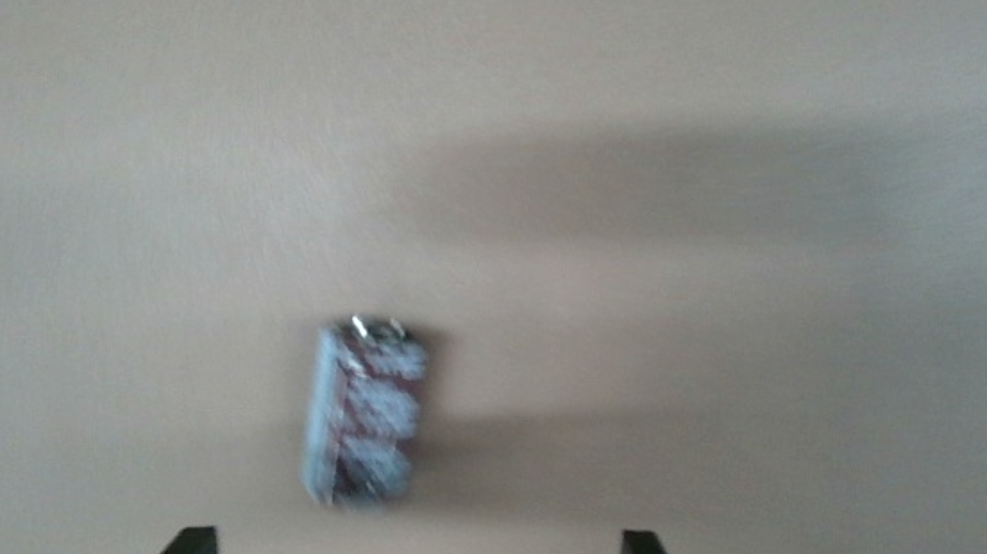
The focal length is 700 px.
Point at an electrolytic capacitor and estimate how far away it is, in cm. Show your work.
Location: (372, 363)
Endpoints: (352, 504), (376, 319)
Span in the image = √((376 − 352)² + (504 − 319)²) = 187 px
Actual span ≈ 5.2 cm
Depth = focal length × actual span / span in the image = 700 × 5.2 / 187 = 19.5 cm
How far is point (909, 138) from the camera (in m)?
0.190
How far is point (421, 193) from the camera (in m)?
0.202
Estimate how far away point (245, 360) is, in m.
0.213
